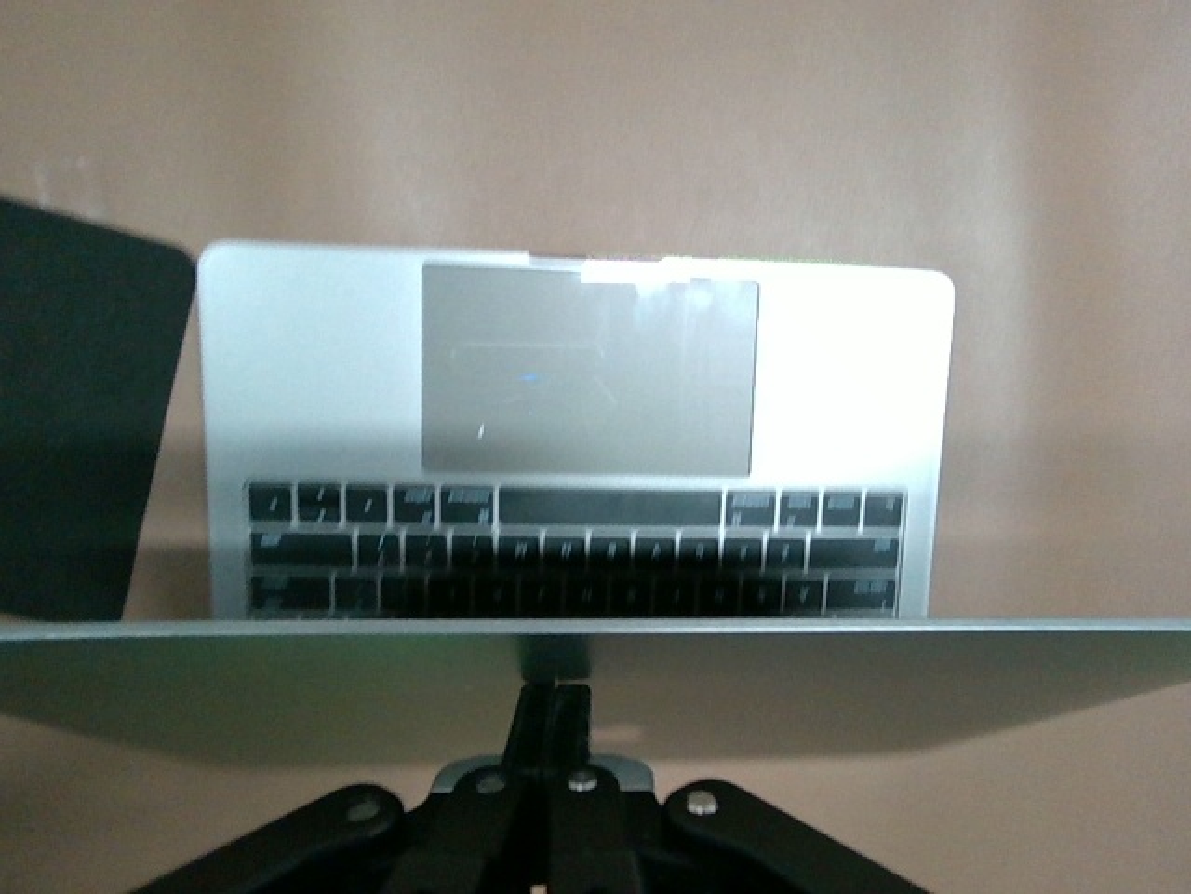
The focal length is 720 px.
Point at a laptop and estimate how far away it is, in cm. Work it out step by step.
Pixel: (527, 438)
Edge pixels: (208, 430), (940, 455)
Apparent size = √((940 - 208)² + (455 - 430)²) = 732 px
Real size ≈ 30.4 cm
Distance from the camera = focal length · real size / apparent size = 720 · 30.4 / 732 = 29.9 cm
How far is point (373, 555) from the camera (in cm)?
29.4
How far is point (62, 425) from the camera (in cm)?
28.2
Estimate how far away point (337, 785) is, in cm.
31.0
